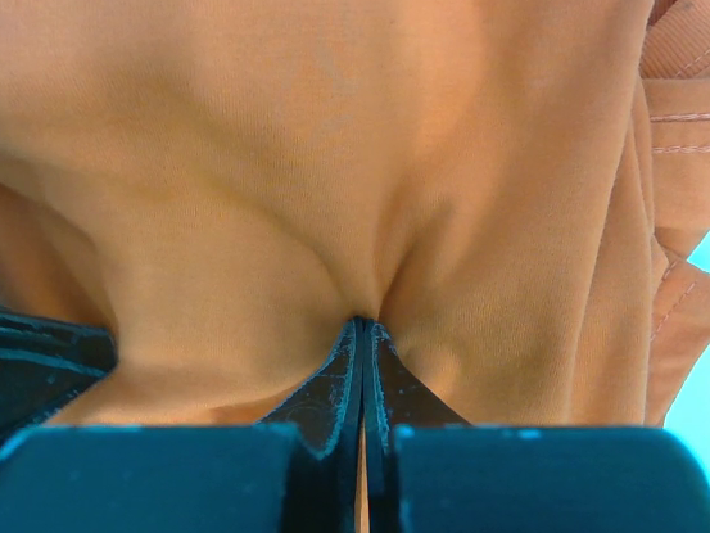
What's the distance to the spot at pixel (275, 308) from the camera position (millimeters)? 136 mm.
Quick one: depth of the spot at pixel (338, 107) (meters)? 0.117 m.
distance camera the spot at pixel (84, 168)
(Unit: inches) 4.8 in.
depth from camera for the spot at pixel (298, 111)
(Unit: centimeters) 11.6 cm.
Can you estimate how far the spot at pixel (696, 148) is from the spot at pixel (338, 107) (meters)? 0.092 m.
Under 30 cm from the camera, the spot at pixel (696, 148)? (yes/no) Yes.
